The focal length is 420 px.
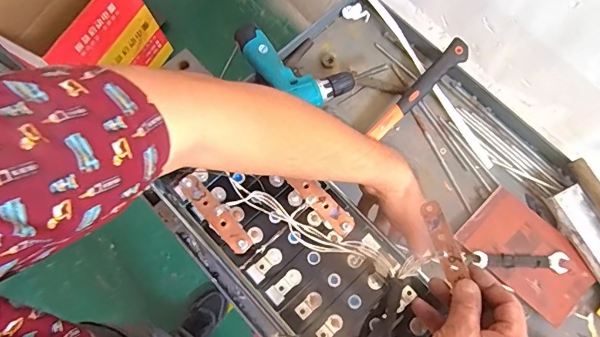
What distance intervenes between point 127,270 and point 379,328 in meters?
1.208

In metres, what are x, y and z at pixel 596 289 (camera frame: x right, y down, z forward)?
(0.502, 0.205, 0.717)

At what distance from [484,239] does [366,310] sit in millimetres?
391

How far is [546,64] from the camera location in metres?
1.207

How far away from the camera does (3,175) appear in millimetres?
183

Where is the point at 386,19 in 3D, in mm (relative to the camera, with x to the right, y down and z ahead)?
(180, -309, 880)

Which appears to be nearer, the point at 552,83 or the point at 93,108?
the point at 93,108

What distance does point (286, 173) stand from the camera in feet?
1.256

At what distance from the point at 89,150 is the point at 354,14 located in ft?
2.517

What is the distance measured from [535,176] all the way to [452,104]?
0.201 metres

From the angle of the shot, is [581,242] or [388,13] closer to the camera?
[581,242]

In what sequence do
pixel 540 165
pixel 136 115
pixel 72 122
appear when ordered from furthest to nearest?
pixel 540 165
pixel 136 115
pixel 72 122

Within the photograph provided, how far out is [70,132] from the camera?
0.703ft

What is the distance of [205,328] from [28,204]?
46.28 inches

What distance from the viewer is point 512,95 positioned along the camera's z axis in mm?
1353

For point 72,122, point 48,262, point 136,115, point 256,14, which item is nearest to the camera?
point 72,122

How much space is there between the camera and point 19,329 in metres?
0.224

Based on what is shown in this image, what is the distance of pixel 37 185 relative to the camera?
197mm

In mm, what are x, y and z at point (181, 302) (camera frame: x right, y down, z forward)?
(-382, 433, 1370)

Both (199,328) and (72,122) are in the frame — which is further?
(199,328)

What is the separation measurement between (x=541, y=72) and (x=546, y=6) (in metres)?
0.210

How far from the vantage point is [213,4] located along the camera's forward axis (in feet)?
5.720

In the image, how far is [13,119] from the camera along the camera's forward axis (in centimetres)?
19.5
